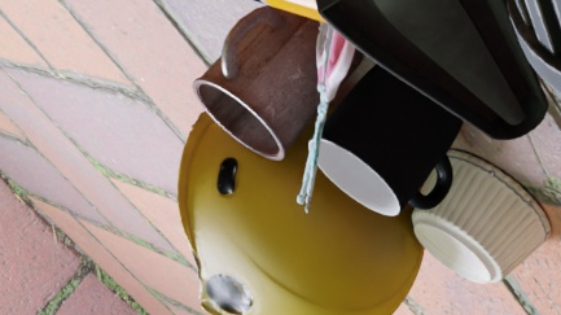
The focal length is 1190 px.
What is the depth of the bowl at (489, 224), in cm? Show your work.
Opposite edges: (445, 158), (551, 229)
Physical size ≈ 10.5 cm
Apparent size = √((551 − 445)² + (229 − 158)²) = 128 px
Depth = focal length × physical size / apparent size = 1190 × 10.5 / 128 = 97.6 cm
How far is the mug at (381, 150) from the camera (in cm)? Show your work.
Opposite edges: (420, 92), (348, 196)
Physical size ≈ 9.5 cm
Apparent size = √((420 − 348)² + (196 − 92)²) = 126 px
Depth = focal length × physical size / apparent size = 1190 × 9.5 / 126 = 89.7 cm
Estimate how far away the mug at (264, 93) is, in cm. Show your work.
Opposite edges: (265, 6), (265, 158)
Physical size ≈ 11.7 cm
Apparent size = 158 − 6 = 152 px
Depth = focal length × physical size / apparent size = 1190 × 11.7 / 152 = 91.6 cm
